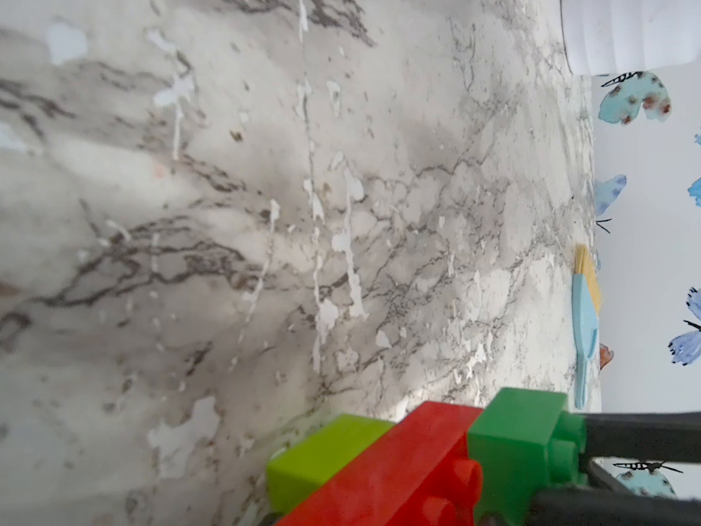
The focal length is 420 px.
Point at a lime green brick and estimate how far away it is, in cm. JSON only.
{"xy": [319, 463], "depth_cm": 8.8}
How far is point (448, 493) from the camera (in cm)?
8.8
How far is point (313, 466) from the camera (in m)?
0.087
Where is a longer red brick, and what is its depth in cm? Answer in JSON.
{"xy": [377, 514], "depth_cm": 7.1}
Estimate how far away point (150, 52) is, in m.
0.076
